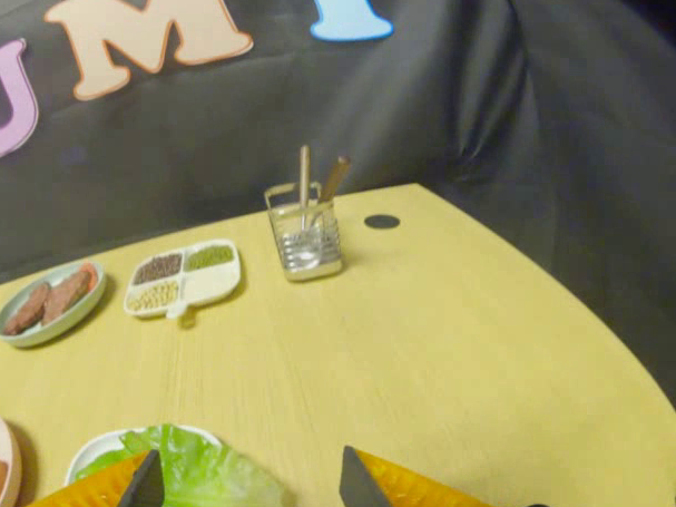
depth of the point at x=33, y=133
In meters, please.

I'd say 0.539m.

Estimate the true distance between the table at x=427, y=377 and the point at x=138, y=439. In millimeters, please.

About 236mm.

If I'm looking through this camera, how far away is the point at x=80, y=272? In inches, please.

Around 18.7in.

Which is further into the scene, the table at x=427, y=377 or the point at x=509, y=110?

The point at x=509, y=110 is the farther one.

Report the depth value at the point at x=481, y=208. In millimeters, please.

762mm, roughly.

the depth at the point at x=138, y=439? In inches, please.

8.1in.

